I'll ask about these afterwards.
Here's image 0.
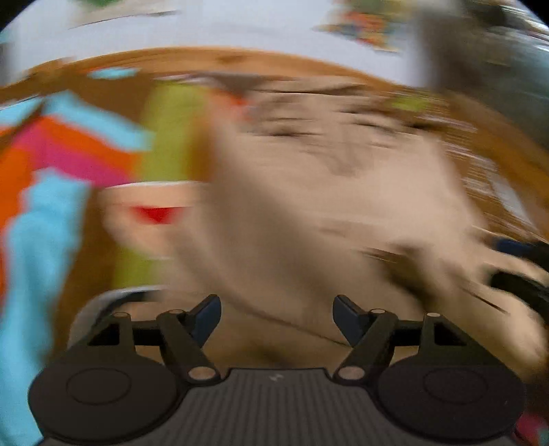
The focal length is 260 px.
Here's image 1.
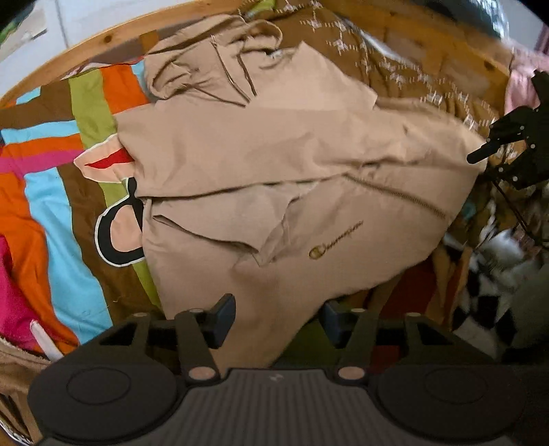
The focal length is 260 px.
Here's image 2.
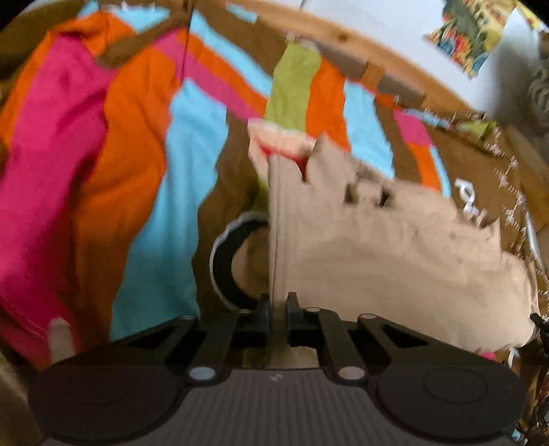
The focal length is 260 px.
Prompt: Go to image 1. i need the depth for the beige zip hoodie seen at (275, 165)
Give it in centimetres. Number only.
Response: 32.0

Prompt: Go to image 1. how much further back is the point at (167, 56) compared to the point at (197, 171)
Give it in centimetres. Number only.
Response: 10.8

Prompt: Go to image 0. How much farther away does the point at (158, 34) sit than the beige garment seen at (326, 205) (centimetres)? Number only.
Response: 7.2

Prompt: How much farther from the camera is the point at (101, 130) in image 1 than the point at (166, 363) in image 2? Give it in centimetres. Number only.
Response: 29.1

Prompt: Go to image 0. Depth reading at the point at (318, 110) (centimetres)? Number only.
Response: 48.3

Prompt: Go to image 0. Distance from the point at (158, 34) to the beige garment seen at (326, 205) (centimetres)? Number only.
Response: 58.3

